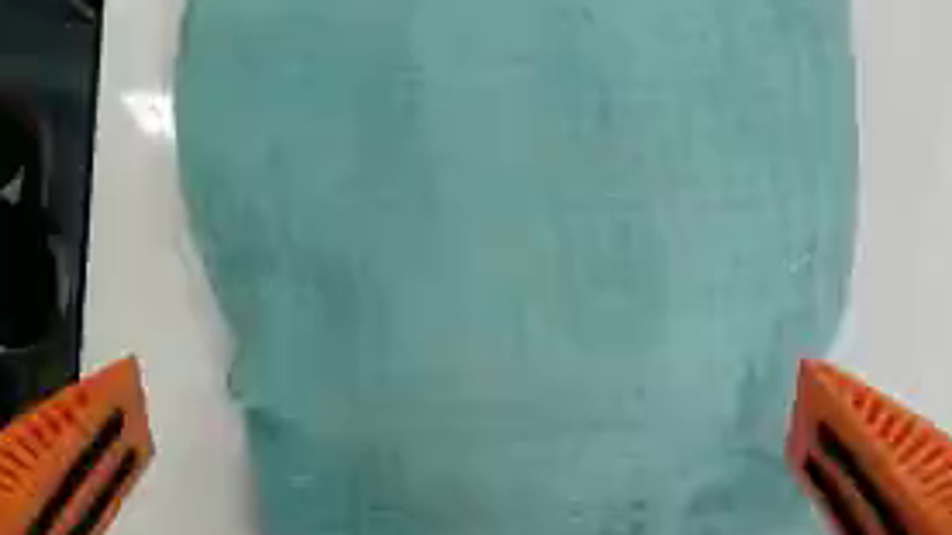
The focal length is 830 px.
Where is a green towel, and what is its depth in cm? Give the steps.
Location: (519, 132)
Opposite edges: (229, 322), (836, 322)
Span in the image = 836 − 229 = 607 px
Physical span ≈ 16.8 cm
Distance = focal length × physical span / span in the image = 830 × 16.8 / 607 = 23.0 cm
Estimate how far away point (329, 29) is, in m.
0.225
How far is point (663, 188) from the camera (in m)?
0.229
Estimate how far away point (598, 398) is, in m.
0.224
